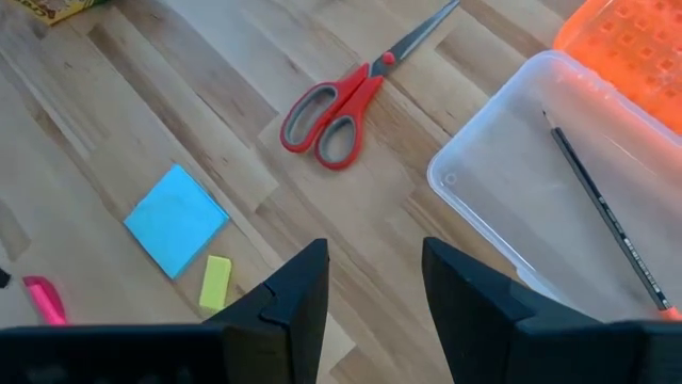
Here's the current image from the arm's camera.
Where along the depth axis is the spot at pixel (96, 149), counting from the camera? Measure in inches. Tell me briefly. 13.7 in, roughly.
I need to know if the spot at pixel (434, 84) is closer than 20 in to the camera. Yep.
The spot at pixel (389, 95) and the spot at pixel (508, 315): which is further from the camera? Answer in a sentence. The farther one is the spot at pixel (389, 95).
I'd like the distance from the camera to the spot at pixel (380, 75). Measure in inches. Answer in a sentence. It's about 11.9 in away.
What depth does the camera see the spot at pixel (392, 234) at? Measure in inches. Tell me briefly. Approximately 11.3 in.
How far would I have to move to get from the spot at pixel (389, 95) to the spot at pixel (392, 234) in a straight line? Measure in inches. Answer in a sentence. I get 4.7 in.
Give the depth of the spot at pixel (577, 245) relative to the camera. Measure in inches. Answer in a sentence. That's 10.3 in.
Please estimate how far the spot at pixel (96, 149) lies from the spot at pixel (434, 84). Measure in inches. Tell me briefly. Best guess: 13.3 in.
